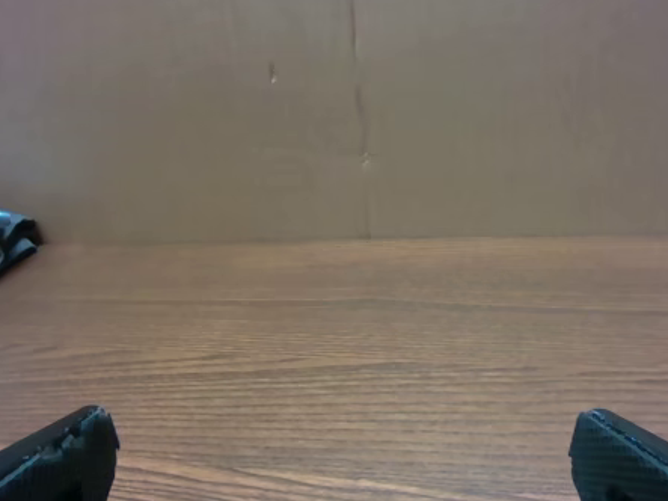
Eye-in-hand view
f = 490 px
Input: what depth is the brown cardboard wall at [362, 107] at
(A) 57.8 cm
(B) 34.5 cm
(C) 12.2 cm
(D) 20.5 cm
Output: A
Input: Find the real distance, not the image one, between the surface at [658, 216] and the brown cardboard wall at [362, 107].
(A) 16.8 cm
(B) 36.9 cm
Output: B
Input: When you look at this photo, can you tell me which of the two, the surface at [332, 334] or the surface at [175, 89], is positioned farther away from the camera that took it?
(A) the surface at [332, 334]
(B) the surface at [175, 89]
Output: B
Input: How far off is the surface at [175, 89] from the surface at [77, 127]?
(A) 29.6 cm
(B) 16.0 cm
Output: B
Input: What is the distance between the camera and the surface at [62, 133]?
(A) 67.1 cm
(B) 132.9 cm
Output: A
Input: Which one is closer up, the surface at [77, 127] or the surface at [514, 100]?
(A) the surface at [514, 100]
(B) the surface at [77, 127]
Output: A
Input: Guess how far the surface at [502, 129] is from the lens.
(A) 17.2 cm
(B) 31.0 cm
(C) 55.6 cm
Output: C
